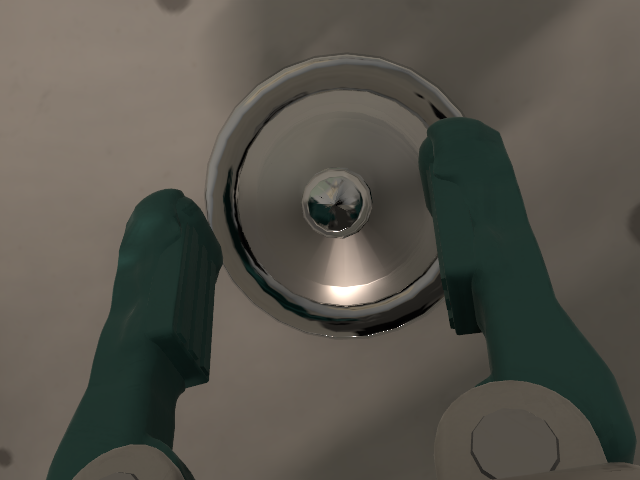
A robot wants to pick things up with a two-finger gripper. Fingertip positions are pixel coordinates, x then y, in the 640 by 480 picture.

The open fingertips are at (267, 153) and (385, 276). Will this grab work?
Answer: Yes

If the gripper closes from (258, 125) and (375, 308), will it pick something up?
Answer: Yes

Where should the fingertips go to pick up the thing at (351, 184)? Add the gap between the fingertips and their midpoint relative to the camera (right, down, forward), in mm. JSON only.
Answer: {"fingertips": [[313, 136], [367, 265]], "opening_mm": 42, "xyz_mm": [6, -12, 167]}

